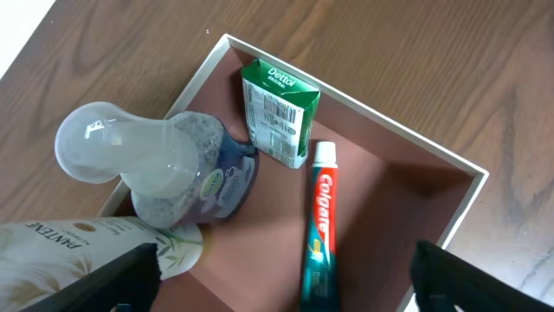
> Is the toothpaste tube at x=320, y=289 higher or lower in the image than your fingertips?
lower
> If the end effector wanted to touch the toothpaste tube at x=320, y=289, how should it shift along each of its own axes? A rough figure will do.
right by 34 mm; down by 122 mm; forward by 84 mm
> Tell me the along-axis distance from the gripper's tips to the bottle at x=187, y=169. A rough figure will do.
71 mm
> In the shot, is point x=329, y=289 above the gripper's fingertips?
no
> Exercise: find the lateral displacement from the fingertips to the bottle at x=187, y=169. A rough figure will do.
left by 52 mm
